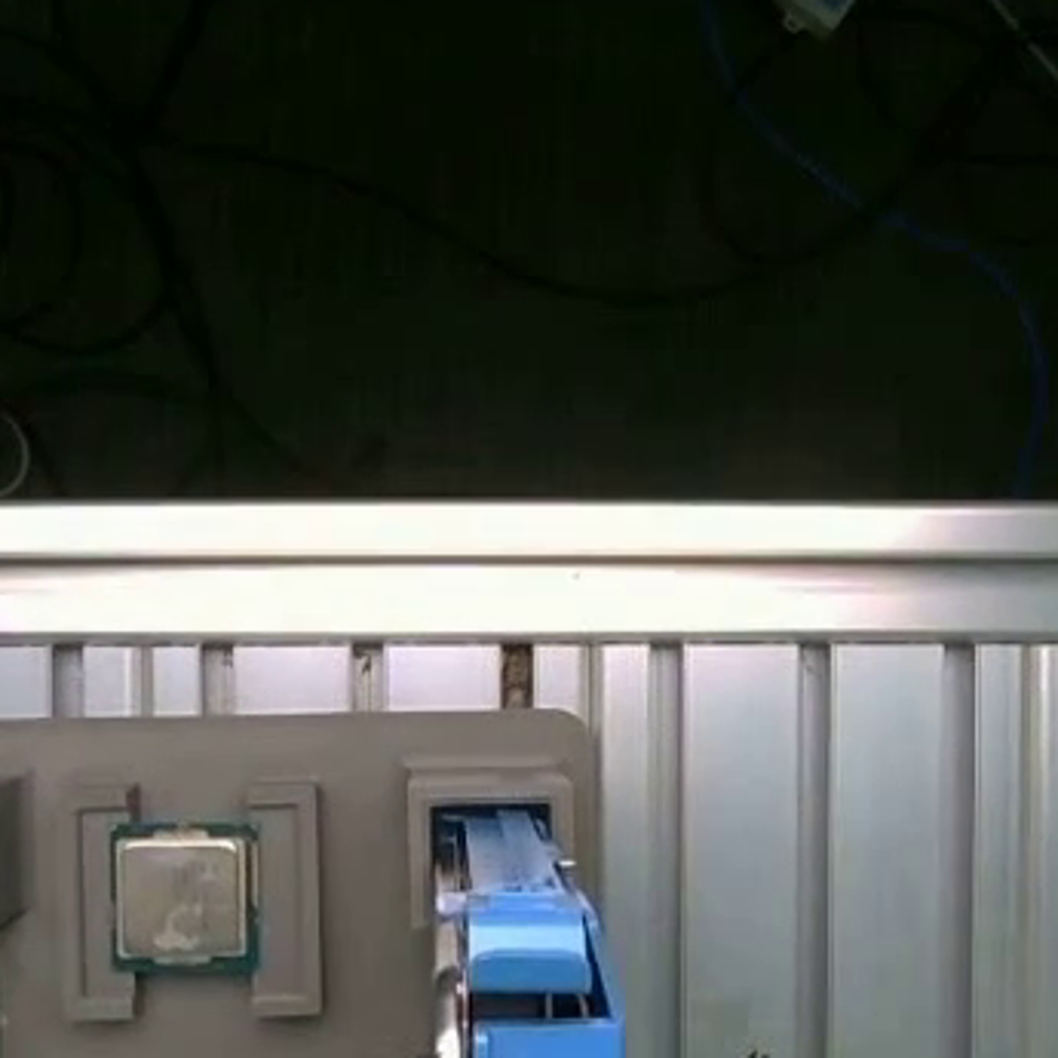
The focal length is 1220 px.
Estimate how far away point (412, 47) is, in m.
1.13
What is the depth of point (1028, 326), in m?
1.16
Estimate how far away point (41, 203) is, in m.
1.13
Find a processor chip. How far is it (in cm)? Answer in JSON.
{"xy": [182, 875], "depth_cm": 30.1}
